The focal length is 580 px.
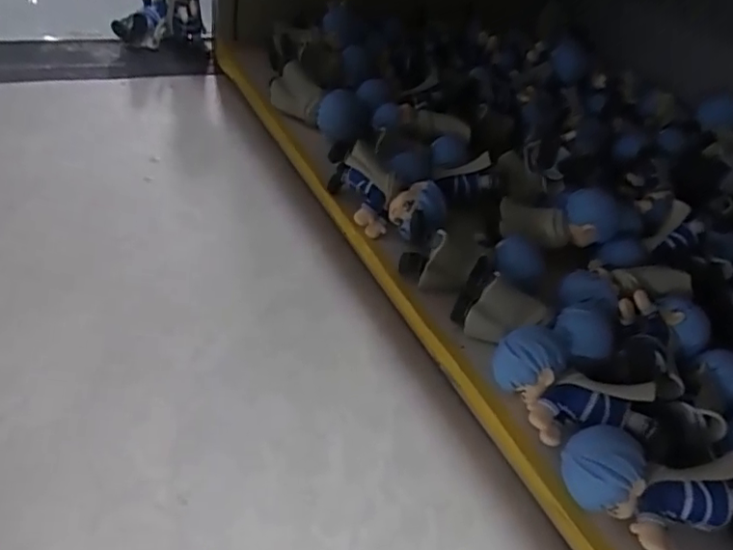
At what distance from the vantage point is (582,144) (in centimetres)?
31.8

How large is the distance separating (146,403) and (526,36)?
0.412 m

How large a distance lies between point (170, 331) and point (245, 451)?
0.208ft

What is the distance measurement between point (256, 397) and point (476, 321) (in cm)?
9.3

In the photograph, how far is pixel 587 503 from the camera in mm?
185

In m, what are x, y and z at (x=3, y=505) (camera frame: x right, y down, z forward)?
(-0.109, 0.069, 0.174)

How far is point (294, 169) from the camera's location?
0.330m

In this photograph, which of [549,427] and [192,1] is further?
[192,1]

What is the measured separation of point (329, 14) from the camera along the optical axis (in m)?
0.388

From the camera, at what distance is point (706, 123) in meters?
0.380

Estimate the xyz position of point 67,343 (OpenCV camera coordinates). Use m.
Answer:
(-0.115, 0.027, 0.222)

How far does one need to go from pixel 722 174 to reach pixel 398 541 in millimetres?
272

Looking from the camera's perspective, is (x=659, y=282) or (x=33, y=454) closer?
(x=33, y=454)

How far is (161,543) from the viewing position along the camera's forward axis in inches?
6.92

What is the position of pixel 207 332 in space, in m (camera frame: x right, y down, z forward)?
(-0.066, 0.024, 0.239)

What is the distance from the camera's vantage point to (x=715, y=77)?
37.8 centimetres

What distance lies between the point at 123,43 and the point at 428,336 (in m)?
0.307

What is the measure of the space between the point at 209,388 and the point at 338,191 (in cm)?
12.8

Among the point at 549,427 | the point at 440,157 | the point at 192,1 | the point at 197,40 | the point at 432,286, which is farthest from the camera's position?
the point at 197,40

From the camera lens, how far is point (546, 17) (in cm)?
49.6

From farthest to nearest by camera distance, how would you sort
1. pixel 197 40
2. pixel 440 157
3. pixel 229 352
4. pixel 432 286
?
pixel 197 40 → pixel 440 157 → pixel 432 286 → pixel 229 352

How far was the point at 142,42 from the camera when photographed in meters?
0.408
